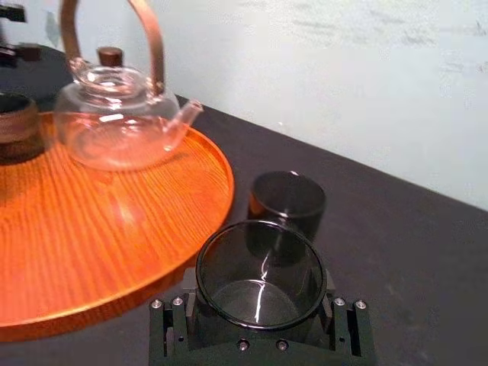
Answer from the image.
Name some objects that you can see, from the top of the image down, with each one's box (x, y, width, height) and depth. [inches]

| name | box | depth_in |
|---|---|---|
| clear glass teapot | [54, 0, 148, 171] | 12.4 |
| round orange wooden tray | [0, 114, 234, 227] | 10.0 |

